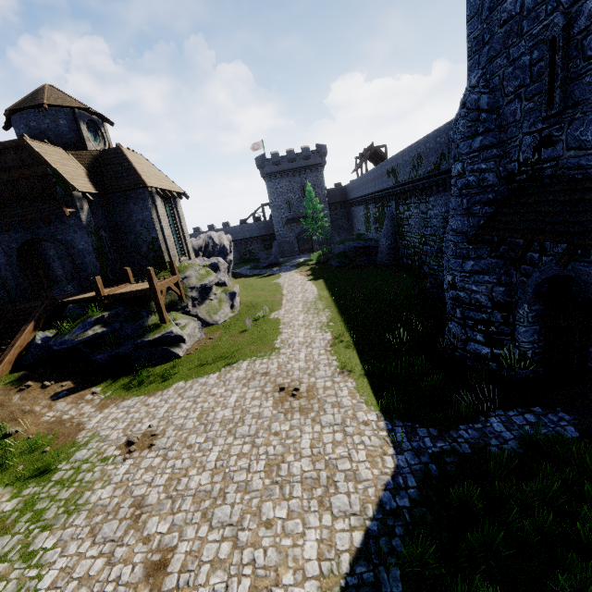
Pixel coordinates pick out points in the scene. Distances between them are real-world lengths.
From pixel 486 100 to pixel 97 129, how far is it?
25.5m

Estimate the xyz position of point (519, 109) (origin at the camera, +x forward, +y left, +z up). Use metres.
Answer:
(8.51, -6.42, 5.36)

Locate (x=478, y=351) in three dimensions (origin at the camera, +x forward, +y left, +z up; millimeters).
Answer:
(11055, -6823, -2090)

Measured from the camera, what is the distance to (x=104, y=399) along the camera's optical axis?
1313 centimetres

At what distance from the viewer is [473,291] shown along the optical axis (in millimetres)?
10914

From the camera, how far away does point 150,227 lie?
68.0ft

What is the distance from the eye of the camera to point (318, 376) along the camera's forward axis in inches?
472

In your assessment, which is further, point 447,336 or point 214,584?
point 447,336

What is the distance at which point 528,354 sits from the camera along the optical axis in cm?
978

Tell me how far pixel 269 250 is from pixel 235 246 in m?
6.97

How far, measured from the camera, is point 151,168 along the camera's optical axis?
23.0m

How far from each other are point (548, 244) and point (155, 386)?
15.5 meters

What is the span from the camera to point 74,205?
1744cm

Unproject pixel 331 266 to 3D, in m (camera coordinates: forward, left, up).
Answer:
(35.31, -4.25, 3.48)

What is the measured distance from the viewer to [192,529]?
22.0 ft

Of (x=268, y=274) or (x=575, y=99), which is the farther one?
(x=268, y=274)

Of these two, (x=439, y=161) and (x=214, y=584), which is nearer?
(x=214, y=584)

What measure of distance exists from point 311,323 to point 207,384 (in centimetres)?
747

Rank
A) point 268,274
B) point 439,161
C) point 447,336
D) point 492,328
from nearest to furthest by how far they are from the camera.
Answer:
point 492,328
point 447,336
point 439,161
point 268,274

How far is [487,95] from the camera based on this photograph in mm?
9547

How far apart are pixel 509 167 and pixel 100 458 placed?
52.2 ft

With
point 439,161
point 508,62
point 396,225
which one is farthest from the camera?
point 396,225

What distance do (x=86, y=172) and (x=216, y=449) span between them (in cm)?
2033
